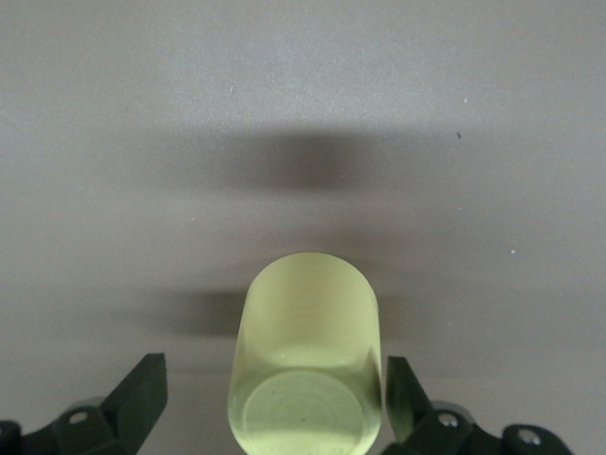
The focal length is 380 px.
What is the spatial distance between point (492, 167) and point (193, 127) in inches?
6.05

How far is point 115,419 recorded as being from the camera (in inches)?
4.43

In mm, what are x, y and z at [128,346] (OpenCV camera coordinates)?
(-104, 71, 221)

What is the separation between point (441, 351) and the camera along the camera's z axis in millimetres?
214

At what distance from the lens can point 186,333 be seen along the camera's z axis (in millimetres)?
218

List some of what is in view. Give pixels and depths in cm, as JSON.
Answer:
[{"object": "yellow cup", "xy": [308, 368], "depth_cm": 12.7}]

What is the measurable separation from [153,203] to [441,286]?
0.16m

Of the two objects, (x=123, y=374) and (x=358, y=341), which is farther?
(x=123, y=374)

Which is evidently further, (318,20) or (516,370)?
(516,370)

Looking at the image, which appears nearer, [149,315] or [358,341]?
[358,341]

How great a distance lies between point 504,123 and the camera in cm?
18.4

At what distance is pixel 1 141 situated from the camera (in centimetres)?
19.6

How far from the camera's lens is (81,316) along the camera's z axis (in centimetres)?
21.8

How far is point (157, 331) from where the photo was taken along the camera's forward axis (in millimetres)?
218

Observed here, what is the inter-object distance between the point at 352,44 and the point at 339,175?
0.06 meters

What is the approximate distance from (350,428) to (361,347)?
2.8cm

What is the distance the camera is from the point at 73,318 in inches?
8.61

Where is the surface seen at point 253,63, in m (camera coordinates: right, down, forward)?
(-0.024, -0.080, 0.182)
